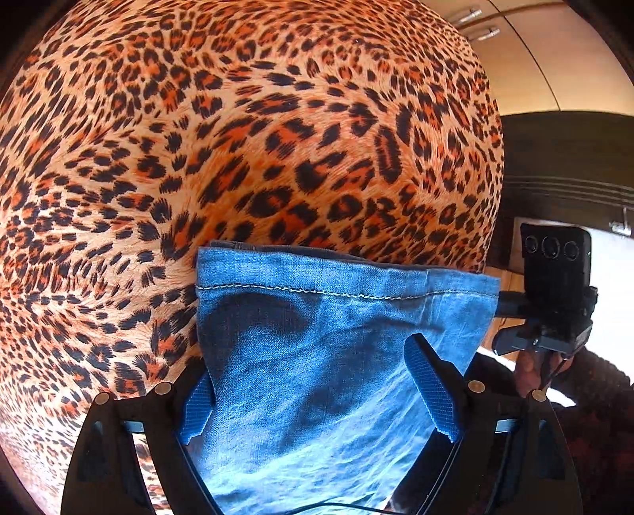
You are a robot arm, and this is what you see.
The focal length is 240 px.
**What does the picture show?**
A gripper with two jaws is at a piece of blue fabric lying against a large leopard-print surface, with a hand holding a black device at the right.

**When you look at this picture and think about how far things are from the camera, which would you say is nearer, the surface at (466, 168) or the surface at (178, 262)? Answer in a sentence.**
That's the surface at (178, 262).

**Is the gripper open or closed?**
Open

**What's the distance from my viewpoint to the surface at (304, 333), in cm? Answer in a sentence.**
It's roughly 12 centimetres from the lens.

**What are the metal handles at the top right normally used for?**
Pulling open cabinets or drawers

